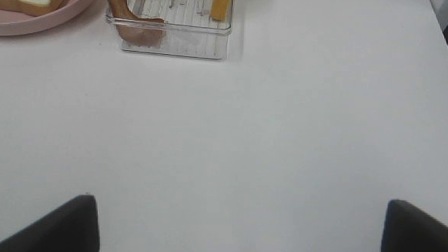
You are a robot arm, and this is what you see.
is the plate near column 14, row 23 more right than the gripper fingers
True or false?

false

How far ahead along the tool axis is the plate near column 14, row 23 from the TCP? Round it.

The plate near column 14, row 23 is 32 centimeters ahead.

